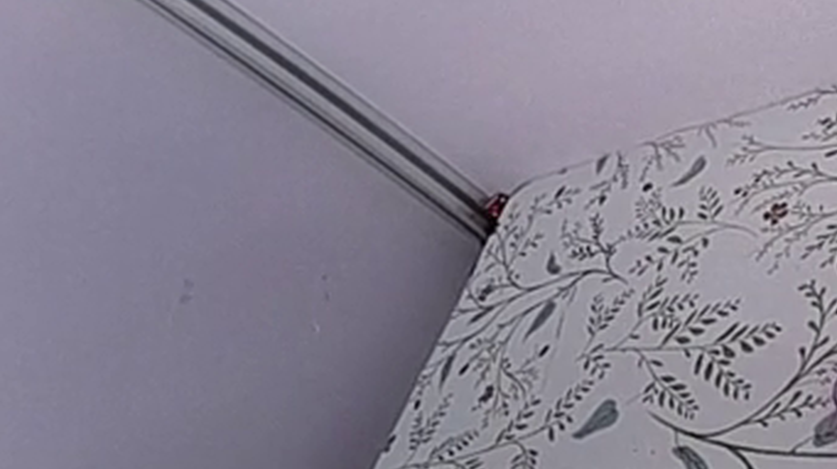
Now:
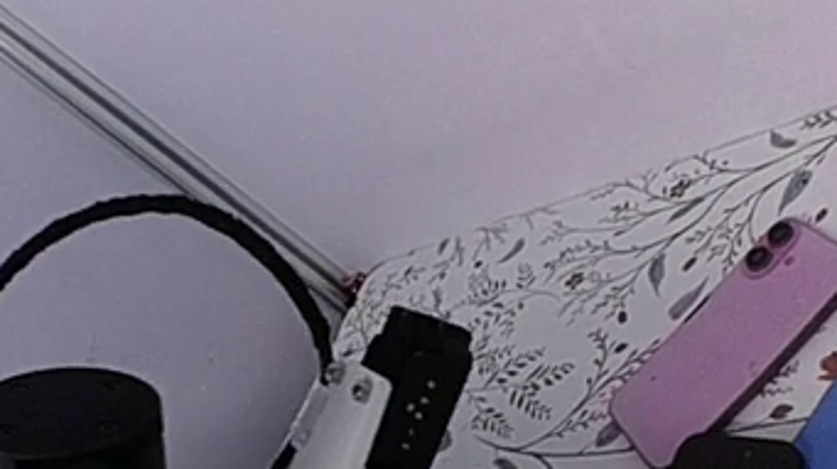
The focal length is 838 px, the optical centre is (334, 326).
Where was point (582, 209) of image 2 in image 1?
[780, 122]
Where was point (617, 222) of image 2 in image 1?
[828, 139]
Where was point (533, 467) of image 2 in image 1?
[727, 464]
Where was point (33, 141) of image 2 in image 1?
[112, 47]
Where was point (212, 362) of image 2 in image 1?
[328, 298]
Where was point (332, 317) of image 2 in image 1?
[469, 246]
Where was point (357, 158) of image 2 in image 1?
[497, 56]
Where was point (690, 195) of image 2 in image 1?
out of view
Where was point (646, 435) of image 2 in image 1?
out of view
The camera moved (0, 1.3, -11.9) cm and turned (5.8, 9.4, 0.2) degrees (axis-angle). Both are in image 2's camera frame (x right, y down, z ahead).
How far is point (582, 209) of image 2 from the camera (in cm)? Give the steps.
In image 1: (780, 122)
Lens distortion: too large to triangulate
Depth ≈ 57.7 cm
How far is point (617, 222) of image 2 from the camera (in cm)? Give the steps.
In image 1: (828, 139)
Lens distortion: too large to triangulate
Depth ≈ 53.8 cm
